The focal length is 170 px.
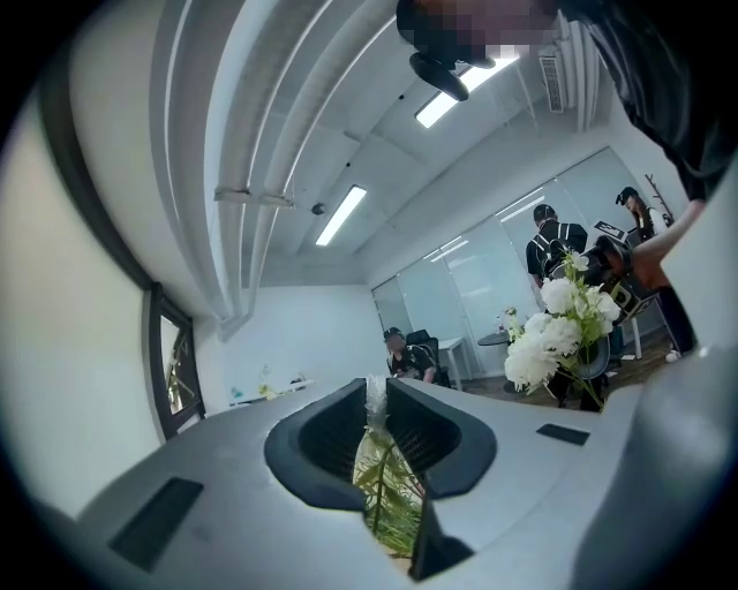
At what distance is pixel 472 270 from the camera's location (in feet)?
8.354

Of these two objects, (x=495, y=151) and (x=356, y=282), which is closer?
(x=495, y=151)

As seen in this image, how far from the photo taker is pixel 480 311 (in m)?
2.488

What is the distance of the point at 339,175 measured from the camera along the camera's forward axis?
2.117 m

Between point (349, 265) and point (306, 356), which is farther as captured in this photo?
point (349, 265)

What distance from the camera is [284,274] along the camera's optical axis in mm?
3142

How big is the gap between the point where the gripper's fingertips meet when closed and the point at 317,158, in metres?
2.337

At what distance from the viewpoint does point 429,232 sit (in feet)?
9.617

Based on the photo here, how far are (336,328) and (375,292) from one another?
1352 mm

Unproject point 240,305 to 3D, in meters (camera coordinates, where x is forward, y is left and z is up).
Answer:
(2.014, 1.758, -0.160)

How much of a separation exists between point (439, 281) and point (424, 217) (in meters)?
1.202

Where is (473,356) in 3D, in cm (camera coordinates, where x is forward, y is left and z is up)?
(253.9, -167.0, -103.2)

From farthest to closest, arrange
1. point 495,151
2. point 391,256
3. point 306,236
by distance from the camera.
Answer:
point 391,256, point 306,236, point 495,151

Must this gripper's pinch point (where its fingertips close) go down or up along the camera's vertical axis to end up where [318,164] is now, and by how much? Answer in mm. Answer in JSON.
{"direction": "up", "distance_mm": 1600}

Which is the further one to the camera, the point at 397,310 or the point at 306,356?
the point at 397,310

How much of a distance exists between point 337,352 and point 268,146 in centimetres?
318.3

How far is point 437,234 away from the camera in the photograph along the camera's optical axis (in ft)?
9.302

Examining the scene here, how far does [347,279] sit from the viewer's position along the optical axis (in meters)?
3.951

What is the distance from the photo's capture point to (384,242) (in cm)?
369.2

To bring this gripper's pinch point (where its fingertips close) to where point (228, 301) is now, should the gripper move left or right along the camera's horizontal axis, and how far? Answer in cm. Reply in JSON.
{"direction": "left", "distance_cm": 180.1}

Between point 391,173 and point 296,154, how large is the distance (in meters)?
2.160

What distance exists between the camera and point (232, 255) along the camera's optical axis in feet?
3.504

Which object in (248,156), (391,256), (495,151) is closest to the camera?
(248,156)

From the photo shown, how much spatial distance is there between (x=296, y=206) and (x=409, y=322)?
9.484 ft

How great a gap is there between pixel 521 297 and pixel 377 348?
2810 mm

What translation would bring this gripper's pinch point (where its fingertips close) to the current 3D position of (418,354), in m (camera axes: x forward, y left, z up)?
(1.671, -0.489, -0.596)

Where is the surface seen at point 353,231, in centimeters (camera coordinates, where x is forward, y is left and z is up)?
(341.7, 37.0, 128.6)
